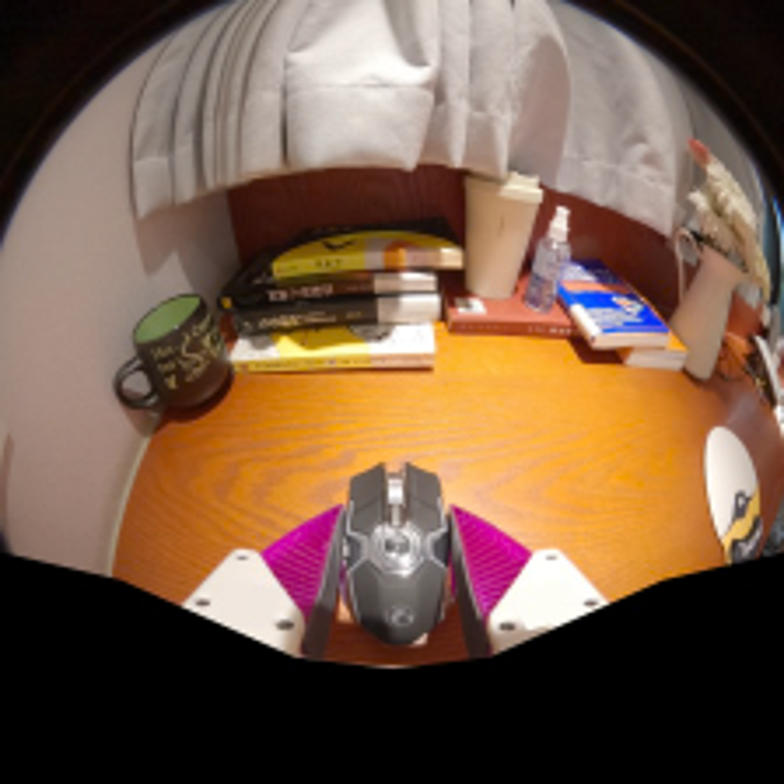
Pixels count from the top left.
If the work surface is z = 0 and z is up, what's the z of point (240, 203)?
14.8 cm.
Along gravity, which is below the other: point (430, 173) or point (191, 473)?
Point (191, 473).
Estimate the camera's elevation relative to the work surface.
20.6 cm.
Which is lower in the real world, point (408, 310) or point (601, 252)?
Point (408, 310).
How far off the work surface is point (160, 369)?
7.1 cm.
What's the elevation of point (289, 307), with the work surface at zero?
5.3 cm.
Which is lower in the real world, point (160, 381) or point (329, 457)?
Point (329, 457).
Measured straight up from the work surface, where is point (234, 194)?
16.7 cm.
